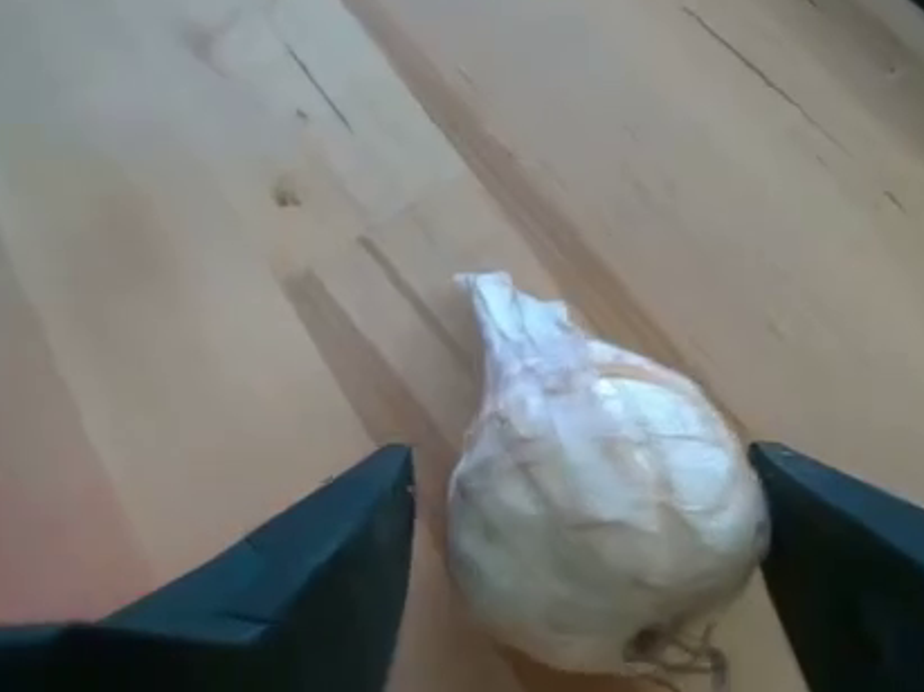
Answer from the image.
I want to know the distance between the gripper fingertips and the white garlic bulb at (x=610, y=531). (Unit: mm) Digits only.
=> 26
